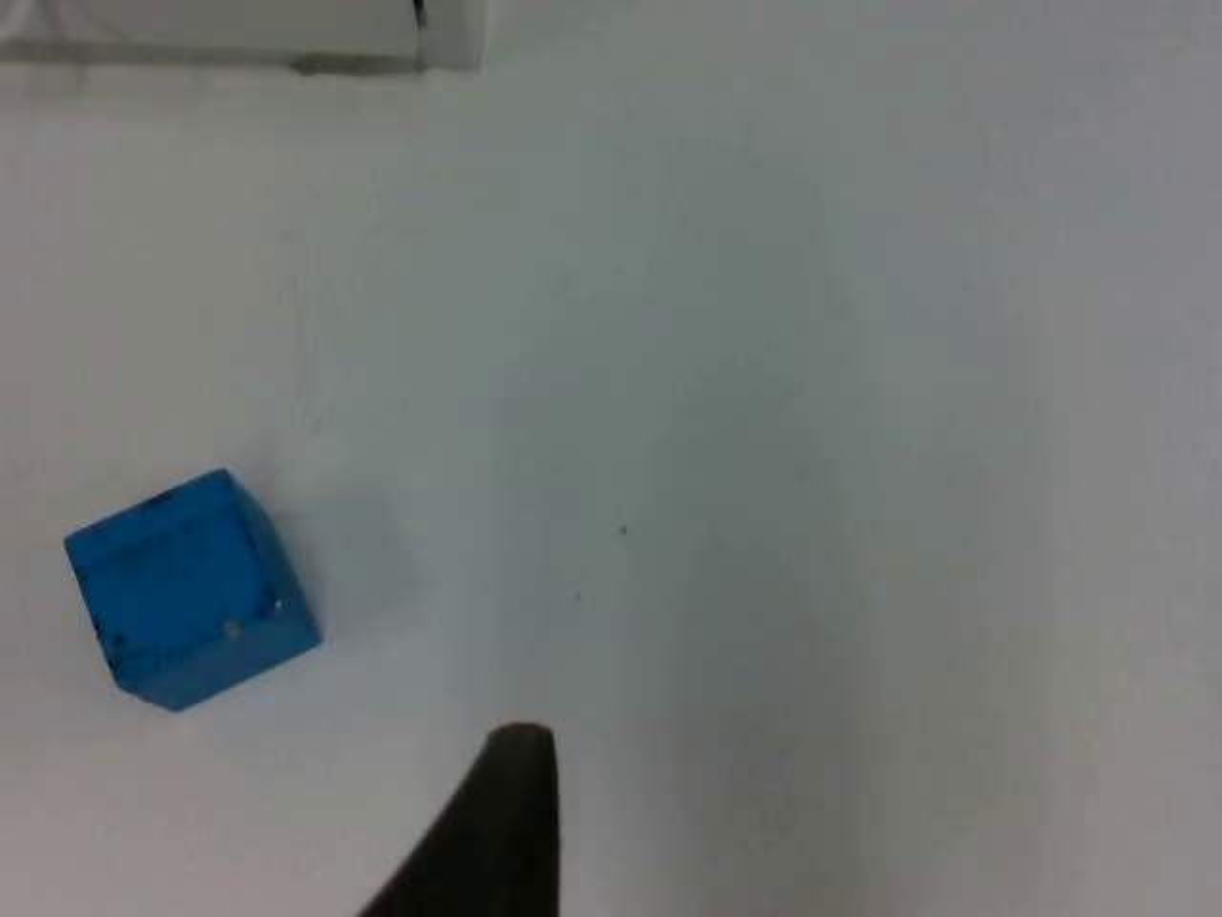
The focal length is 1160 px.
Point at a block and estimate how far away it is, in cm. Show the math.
Location: (188, 591)
Edges: (148, 500), (232, 686)
Size in pixels = √((232 − 148)² + (686 − 500)²) = 204 px
Physical size ≈ 6.4 cm
Distance = focal length × physical size ÷ size in pixels = 1160 × 6.4 ÷ 204 = 36.4 cm
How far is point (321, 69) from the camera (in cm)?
44.9
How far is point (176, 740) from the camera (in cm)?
36.8
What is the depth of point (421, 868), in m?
0.089
